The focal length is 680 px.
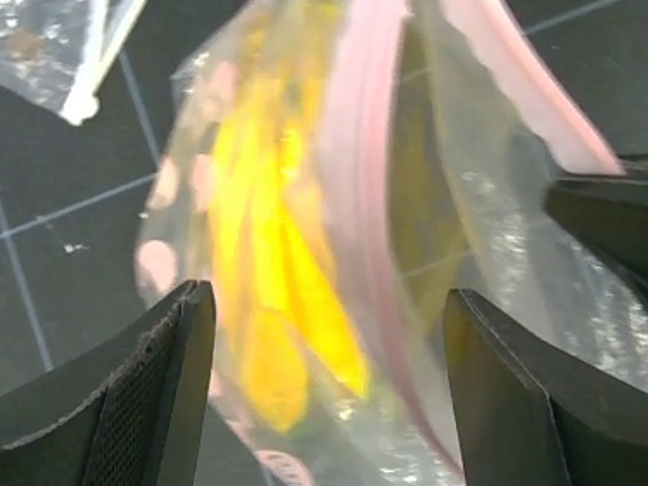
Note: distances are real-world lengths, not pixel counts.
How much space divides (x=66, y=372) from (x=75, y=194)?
1.112 feet

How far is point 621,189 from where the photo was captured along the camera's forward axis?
15.3 centimetres

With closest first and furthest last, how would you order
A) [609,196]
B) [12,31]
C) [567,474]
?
[567,474] → [609,196] → [12,31]

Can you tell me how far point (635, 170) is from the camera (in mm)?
156

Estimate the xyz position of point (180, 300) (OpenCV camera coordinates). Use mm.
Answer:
(-29, 11, 139)

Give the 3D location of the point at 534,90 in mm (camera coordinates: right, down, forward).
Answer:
(50, -36, 157)

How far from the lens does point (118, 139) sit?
16.30 inches

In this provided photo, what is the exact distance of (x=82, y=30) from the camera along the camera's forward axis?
411 mm

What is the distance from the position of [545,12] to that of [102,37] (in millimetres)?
267

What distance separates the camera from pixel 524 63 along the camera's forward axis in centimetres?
15.3

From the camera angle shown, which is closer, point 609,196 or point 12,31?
point 609,196

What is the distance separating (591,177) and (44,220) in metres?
0.346

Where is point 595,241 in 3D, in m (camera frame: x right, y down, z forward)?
(0.069, 0.000, 0.170)

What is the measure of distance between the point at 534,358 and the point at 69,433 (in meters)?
0.063

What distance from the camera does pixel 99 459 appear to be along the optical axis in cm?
8.0

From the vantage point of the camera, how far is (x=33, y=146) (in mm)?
419

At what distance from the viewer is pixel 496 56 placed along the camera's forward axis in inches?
6.18

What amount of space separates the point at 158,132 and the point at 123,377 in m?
0.335

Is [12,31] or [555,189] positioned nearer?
[555,189]

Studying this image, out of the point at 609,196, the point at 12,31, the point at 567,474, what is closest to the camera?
the point at 567,474

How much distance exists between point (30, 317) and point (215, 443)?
13.6cm

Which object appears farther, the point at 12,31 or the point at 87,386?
the point at 12,31

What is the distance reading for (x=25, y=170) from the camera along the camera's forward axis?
41.9 centimetres
